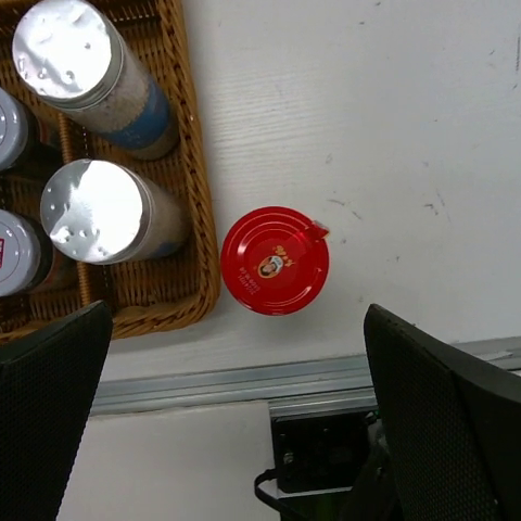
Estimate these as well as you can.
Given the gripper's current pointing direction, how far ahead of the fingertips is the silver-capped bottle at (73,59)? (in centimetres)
approximately 14.9cm
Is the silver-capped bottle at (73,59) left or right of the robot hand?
left
